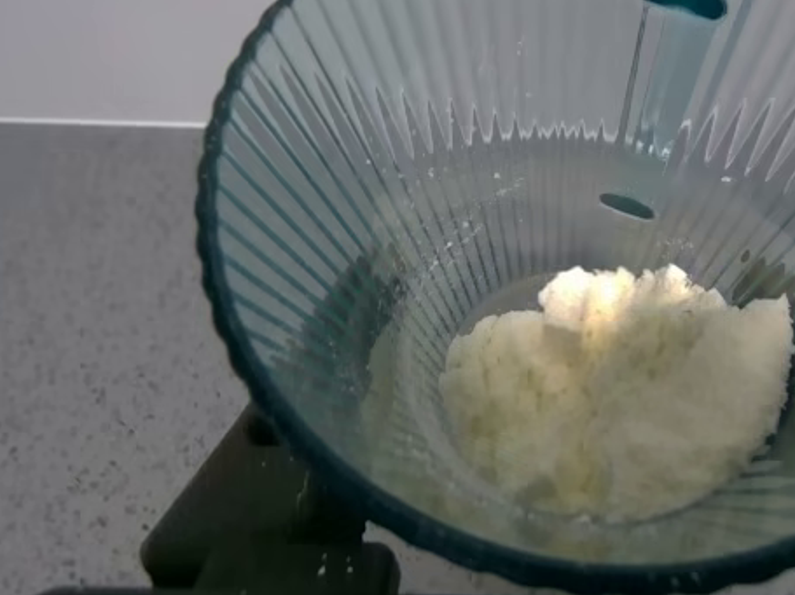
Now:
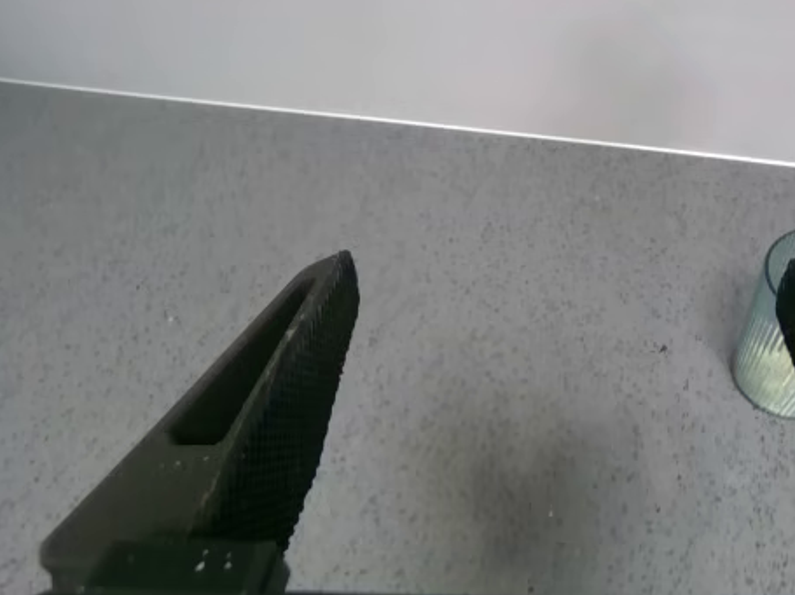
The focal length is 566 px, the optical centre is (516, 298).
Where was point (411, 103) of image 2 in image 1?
[116, 101]
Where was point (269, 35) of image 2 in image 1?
out of view
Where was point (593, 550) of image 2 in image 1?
out of view
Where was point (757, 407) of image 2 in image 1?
out of view
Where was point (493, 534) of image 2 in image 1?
out of view
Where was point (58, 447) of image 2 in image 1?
out of view
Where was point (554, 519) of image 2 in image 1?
out of view
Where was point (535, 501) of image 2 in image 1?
out of view
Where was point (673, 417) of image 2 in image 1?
out of view
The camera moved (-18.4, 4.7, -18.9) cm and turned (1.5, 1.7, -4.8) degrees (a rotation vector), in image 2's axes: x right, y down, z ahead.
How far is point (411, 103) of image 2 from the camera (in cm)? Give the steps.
In image 1: (116, 101)
Lens distortion: small
With the camera's turn undone = (116, 101) rotated by (-1.5, -1.7, 4.8) degrees = (112, 80)
Shift in x = 112 - 411 = -299 px
Pixels from centre = 112 - 516 = -404 px
Depth = (focal length × move right - pixels from centre × move ahead) / shift = (566 × (-18.4) - (-404) × (-18.9)) / (-299) = (-10414.4 - 7635.6) / (-299) = -18050 / (-299) = 60.4 cm
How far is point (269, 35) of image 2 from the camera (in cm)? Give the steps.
In image 1: out of view, so can't triangulate
Depth ≈ 57.7 cm
